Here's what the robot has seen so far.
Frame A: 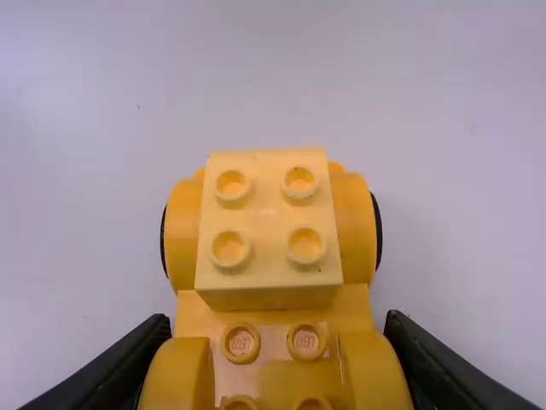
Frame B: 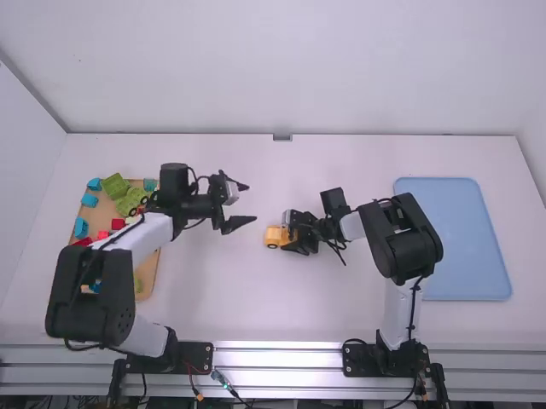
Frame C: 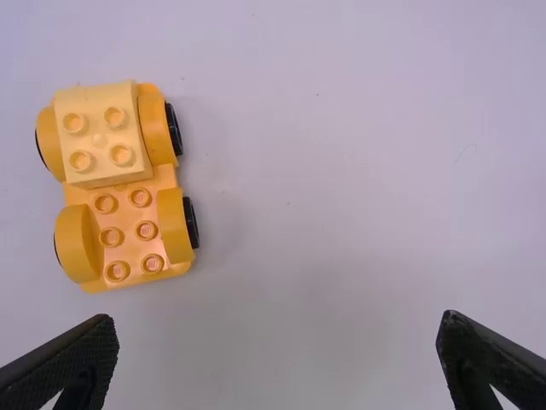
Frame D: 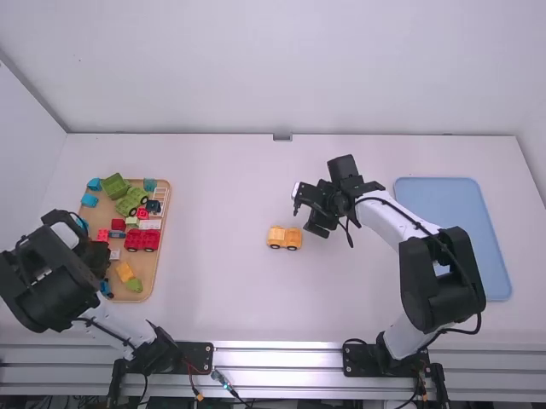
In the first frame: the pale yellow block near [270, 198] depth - 8 cm.
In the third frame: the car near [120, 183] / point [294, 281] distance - 10 cm.
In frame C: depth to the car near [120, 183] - 15 cm.
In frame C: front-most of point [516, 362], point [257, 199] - Point [516, 362].
